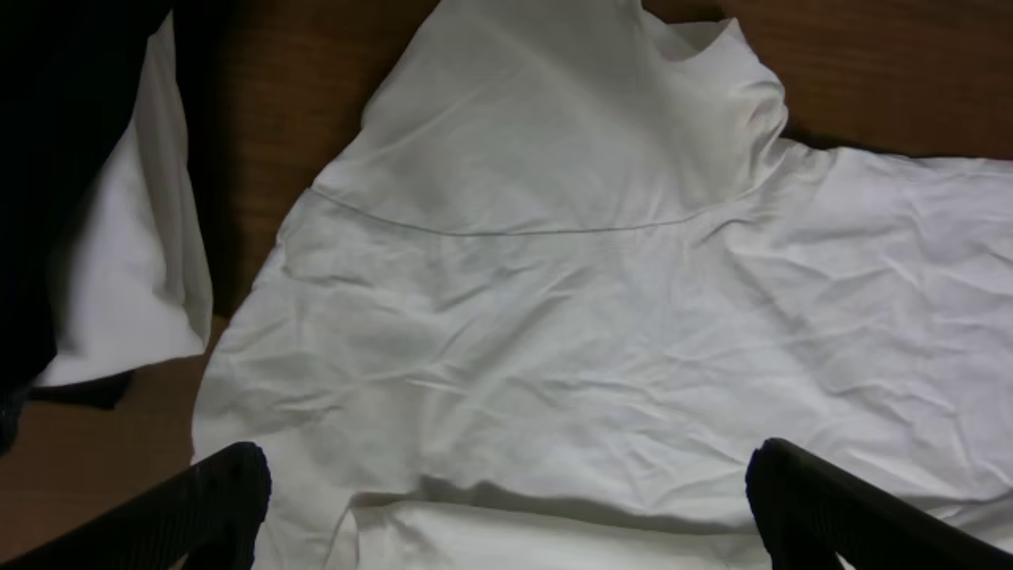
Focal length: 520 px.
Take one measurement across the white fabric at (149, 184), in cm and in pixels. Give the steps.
Physical size ~ 12.3 cm
Edges: (121, 371), (172, 38)
Apparent size = sqrt((172 - 121)**2 + (371 - 38)**2) = 337 px
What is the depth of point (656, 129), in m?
0.25
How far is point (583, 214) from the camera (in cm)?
24.5
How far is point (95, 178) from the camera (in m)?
0.15
